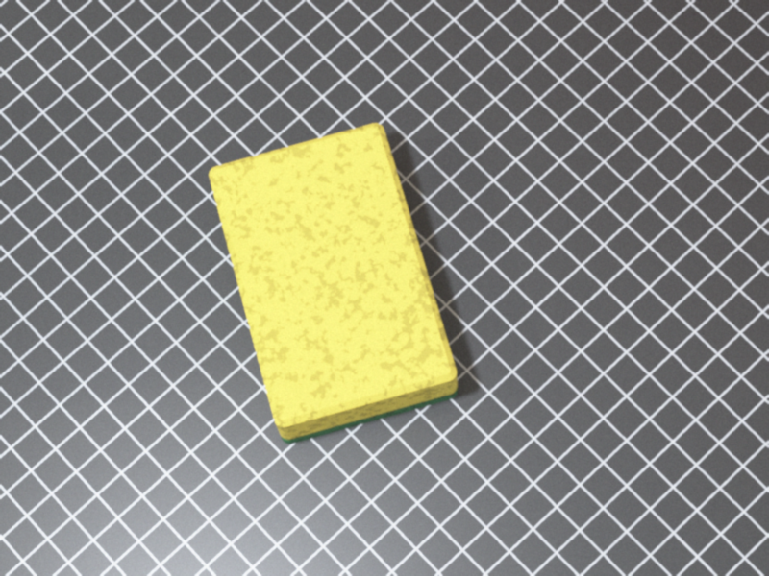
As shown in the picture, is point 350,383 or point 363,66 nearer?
point 350,383

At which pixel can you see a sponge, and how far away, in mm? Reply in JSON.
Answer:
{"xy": [334, 283], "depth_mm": 666}

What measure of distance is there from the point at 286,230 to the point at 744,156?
0.166 metres

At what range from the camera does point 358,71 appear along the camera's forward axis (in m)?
0.720

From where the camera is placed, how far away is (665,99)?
0.711m

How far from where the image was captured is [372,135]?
682 mm

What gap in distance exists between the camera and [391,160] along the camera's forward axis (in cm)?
68.1

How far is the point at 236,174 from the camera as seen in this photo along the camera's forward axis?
680 millimetres

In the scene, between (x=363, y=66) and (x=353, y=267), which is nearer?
(x=353, y=267)

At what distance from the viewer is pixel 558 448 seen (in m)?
0.673

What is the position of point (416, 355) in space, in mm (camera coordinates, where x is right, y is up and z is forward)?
(11, -22, 657)

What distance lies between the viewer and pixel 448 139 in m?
0.710

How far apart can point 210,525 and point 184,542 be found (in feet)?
0.035

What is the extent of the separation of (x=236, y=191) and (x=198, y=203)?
0.107 ft

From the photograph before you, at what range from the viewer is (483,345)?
27.00 inches

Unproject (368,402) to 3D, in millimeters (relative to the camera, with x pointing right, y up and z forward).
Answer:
(-5, -38, 655)

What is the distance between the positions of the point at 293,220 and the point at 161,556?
12.2cm

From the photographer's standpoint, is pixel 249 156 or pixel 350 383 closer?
pixel 350 383
